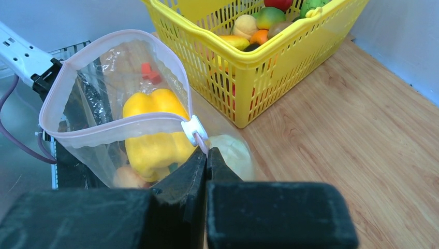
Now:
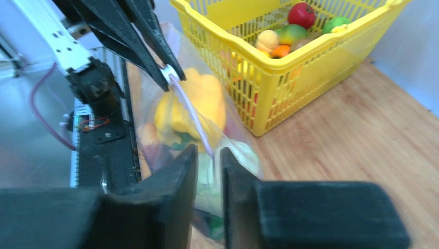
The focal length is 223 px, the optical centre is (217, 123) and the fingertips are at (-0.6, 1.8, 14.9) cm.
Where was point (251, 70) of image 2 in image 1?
[225, 63]
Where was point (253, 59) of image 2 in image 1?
[225, 54]
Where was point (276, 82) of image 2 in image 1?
[251, 75]
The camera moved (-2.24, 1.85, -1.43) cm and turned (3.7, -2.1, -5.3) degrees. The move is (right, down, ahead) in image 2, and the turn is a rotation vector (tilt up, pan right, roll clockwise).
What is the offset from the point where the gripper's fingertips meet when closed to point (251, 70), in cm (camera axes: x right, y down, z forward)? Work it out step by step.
Same point in image 1: (225, 63)
Lens distortion: small
Without the rotation = (225, 63) rotated by (-3.7, 2.1, 5.3) degrees = (238, 79)
Parallax in x = 238 - 251 = -13 px
Pixels from centre = 238 - 217 = 21 px
Depth = (focal length * move right - pixels from centre * move ahead) / parallax = (223 * (-2.24) - 21 * (-1.43)) / (-13) = (-499.52 - (-30.03)) / (-13) = -469.49 / (-13) = 36.1 cm
Right of the camera = (x - centre x) * depth / focal length = (251 - 217) * 36.1 / 223 = 5.5 cm
Down from the camera = (y - centre y) * depth / focal length = (70 - 123) * 36.1 / 223 = -8.6 cm
From the fingertips = (right, down, depth) - fingertips = (5.5, -8.6, 36.1) - (-0.6, 1.8, 14.9) = (6.1, -10.4, 21.2) cm
Between the fingers? no
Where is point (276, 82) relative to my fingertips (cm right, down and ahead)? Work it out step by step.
Same point in image 1: (251, 75)
Lens distortion: small
Without the rotation = (251, 75) rotated by (-3.7, 2.1, 5.3) degrees = (263, 93)
Parallax in x = 263 - 276 = -13 px
Pixels from centre = 263 - 217 = 46 px
Depth = (focal length * move right - pixels from centre * move ahead) / parallax = (223 * (-2.24) - 46 * (-1.43)) / (-13) = (-499.52 - (-65.78)) / (-13) = -433.74 / (-13) = 33.4 cm
Right of the camera = (x - centre x) * depth / focal length = (276 - 217) * 33.4 / 223 = 8.8 cm
Down from the camera = (y - centre y) * depth / focal length = (82 - 123) * 33.4 / 223 = -6.1 cm
From the fingertips = (right, down, depth) - fingertips = (8.8, -6.1, 33.4) - (-0.6, 1.8, 14.9) = (9.4, -7.9, 18.5) cm
Between the fingers? no
